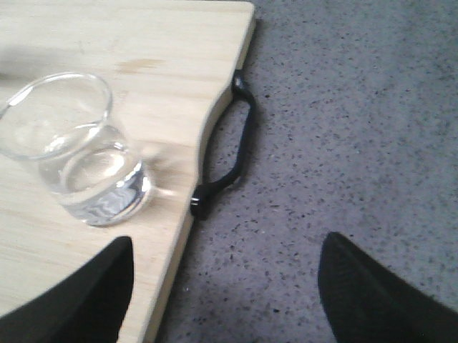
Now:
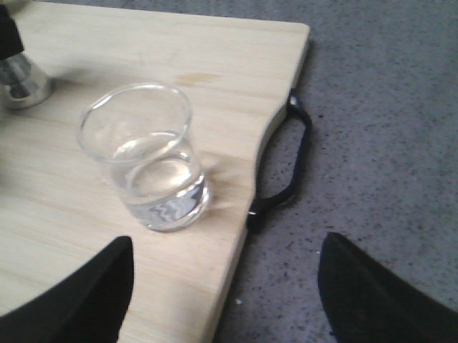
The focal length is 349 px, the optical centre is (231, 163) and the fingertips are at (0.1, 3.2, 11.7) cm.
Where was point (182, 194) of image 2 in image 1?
[120, 186]
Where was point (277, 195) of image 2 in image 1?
[221, 179]
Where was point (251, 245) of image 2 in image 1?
[198, 231]
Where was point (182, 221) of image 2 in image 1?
[123, 213]
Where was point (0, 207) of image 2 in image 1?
out of view
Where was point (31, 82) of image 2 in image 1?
out of view
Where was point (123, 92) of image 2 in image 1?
[43, 84]
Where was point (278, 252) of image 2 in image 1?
[224, 236]
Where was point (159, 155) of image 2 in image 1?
[82, 146]
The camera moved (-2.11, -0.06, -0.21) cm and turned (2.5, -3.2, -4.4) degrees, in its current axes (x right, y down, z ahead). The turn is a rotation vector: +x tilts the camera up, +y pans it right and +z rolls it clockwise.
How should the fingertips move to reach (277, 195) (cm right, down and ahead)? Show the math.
Match in image 1: (221, 179)
Lens distortion: small
Corrected for the turn = (221, 179) rotated by (-2.5, 3.2, 4.4) degrees = (239, 194)
Shift in x = 239 − 277 = -38 px
Pixels from centre = 239 − 231 = 8 px
Depth = (focal length × move right − pixels from centre × move ahead) / shift = (349 × (-2.11) − 8 × (-0.21)) / (-38) = (-736.39 − (-1.68)) / (-38) = -734.71 / (-38) = 19.3 cm
Right of the camera = (x − centre x) × depth / focal length = (277 − 231) × 19.3 / 349 = 2.5 cm
Down from the camera = (y − centre y) × depth / focal length = (195 − 163) × 19.3 / 349 = 1.8 cm
From the fingertips = (right, down, depth) − fingertips = (2.5, 1.8, 19.3) − (0.1, 3.2, 11.7) = (2.4, -1.4, 7.6) cm
Between the fingers? no
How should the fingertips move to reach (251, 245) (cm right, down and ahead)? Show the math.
Match in image 1: (198, 231)
Lens distortion: small
Corrected for the turn = (198, 231) rotated by (-2.5, 3.2, 4.4) degrees = (212, 245)
Shift in x = 212 − 251 = -39 px
Pixels from centre = 212 − 231 = -19 px
Depth = (focal length × move right − pixels from centre × move ahead) / shift = (349 × (-2.11) − (-19) × (-0.21)) / (-39) = (-736.39 − 3.99) / (-39) = -740.38 / (-39) = 19.0 cm
Right of the camera = (x − centre x) × depth / focal length = (251 − 231) × 19.0 / 349 = 1.1 cm
Down from the camera = (y − centre y) × depth / focal length = (245 − 163) × 19.0 / 349 = 4.5 cm
From the fingertips = (right, down, depth) − fingertips = (1.1, 4.5, 19.0) − (0.1, 3.2, 11.7) = (1.0, 1.3, 7.3) cm
Between the fingers? no
